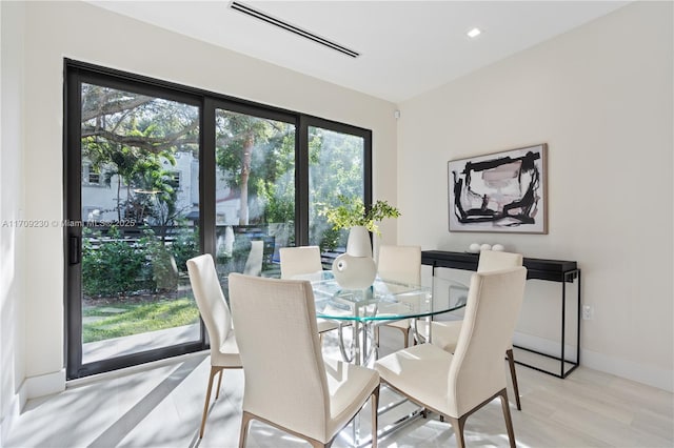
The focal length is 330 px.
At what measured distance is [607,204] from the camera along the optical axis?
2.60m

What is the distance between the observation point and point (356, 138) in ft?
13.7

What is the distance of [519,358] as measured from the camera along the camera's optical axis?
292 cm

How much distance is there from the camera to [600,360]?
2637 millimetres

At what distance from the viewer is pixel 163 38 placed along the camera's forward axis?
2713 millimetres

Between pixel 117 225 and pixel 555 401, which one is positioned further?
pixel 117 225

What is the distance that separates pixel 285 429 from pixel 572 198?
2.87 meters

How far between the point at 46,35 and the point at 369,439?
3.33 m

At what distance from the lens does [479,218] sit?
3445 millimetres

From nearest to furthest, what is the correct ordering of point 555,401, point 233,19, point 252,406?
point 252,406 < point 555,401 < point 233,19

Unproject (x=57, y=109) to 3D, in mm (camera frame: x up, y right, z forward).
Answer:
(793, -1939, 2275)

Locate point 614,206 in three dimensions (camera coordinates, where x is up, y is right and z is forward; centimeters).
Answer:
(14, 217, 256)

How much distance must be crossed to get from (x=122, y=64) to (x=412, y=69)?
2.66 m

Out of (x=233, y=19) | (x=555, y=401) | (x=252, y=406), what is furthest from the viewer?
(x=233, y=19)

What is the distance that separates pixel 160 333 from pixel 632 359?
3772 millimetres

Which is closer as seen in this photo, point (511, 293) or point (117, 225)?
point (511, 293)

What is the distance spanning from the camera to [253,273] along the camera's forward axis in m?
3.28

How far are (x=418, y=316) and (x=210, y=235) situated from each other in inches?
81.9

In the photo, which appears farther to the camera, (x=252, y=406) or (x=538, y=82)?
(x=538, y=82)

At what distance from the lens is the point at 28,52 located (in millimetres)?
2186

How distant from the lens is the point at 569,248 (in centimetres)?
283

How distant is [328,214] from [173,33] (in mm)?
2114

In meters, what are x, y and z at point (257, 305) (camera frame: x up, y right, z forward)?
(-0.31, -0.30, 1.24)
